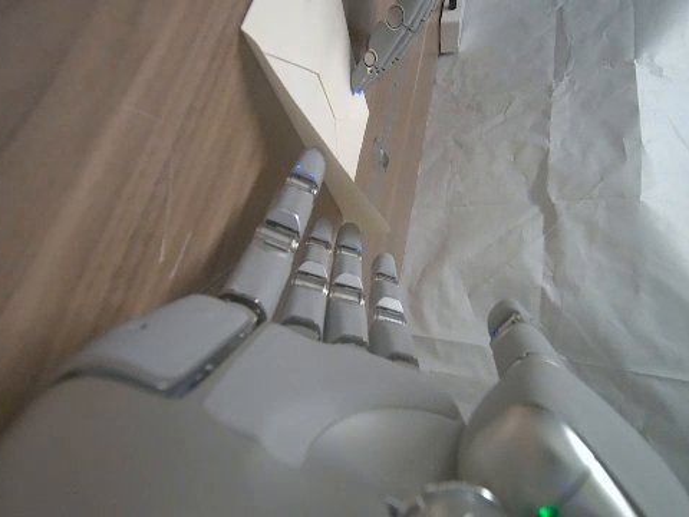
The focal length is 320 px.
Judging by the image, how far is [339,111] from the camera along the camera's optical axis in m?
0.247

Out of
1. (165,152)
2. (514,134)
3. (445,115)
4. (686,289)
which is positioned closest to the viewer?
(165,152)

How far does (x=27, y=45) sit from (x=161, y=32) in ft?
0.130

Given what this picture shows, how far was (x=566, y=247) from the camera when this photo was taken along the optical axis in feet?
1.532

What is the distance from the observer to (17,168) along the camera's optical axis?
0.272ft

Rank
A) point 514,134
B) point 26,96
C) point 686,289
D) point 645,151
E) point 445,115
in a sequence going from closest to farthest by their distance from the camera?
point 26,96, point 686,289, point 645,151, point 514,134, point 445,115

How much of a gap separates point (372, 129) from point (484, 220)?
0.310 metres

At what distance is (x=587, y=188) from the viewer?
0.477 meters

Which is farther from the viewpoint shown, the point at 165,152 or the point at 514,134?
the point at 514,134

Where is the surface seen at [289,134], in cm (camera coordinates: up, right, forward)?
(6.7, -3.1, 19.3)

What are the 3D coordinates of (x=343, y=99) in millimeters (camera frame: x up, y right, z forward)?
(113, 1, 252)

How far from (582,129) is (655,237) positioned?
20.2 cm

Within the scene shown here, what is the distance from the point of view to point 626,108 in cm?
48.6

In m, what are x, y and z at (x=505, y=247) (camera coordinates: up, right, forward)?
(0.017, 0.273, 0.513)

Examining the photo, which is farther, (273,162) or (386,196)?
(386,196)

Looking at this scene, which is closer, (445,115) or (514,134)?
(514,134)

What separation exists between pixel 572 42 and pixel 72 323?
0.816m

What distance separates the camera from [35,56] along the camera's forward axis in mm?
84

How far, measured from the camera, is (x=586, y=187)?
47.8 centimetres

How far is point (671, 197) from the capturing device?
433 millimetres

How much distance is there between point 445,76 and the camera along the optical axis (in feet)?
2.317

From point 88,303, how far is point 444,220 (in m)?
0.557

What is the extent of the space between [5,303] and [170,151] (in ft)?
0.200
